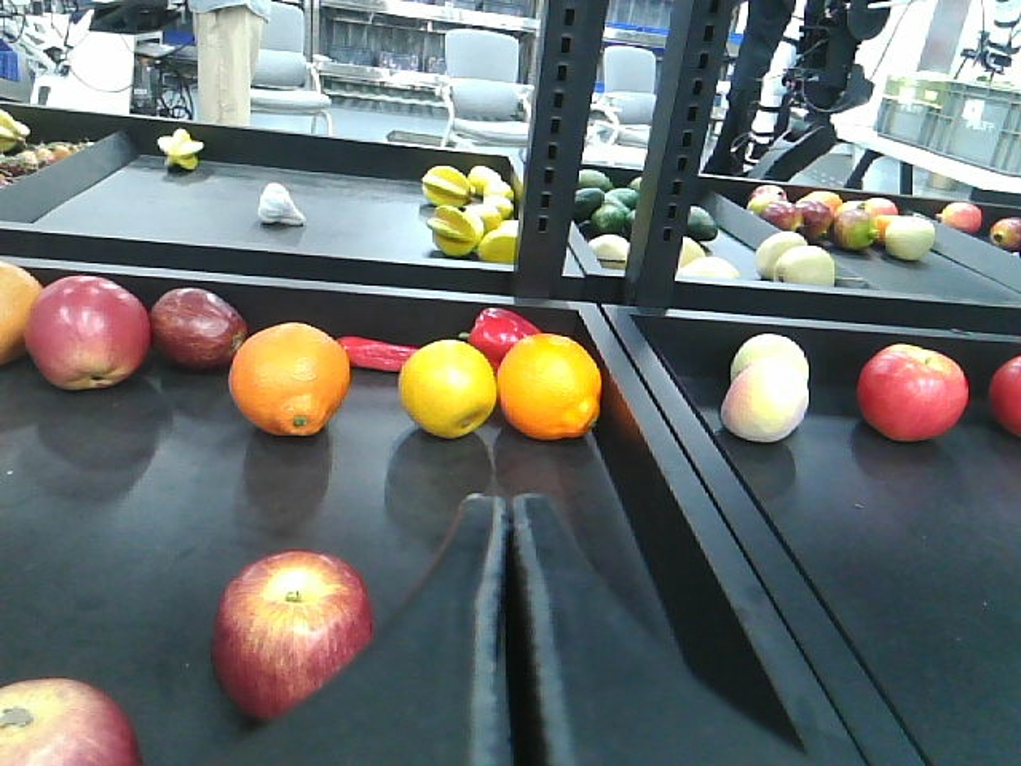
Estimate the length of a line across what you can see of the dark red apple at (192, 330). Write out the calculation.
Physical span ≈ 6.9 cm
Edges: (174, 359), (216, 296)
Span in pixels = sqrt((216 - 174)^2 + (359 - 296)^2) = 76 px
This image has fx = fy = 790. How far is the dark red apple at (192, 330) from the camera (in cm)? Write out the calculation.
Distance from the camera = focal length * physical span / span in pixels = 790 * 6.9 / 76 = 71.7 cm
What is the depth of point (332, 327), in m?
0.812
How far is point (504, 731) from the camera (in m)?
0.105
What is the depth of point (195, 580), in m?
0.496
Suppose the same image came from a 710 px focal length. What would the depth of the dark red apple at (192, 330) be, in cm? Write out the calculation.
Distance from the camera = focal length * physical span / span in pixels = 710 * 6.9 / 76 = 64.5 cm
